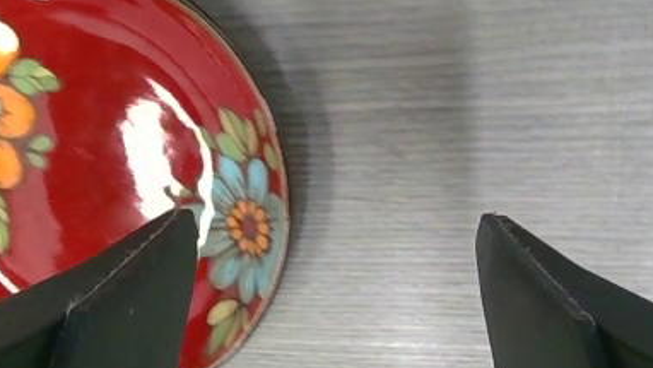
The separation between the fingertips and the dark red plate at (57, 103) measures 126 millimetres.
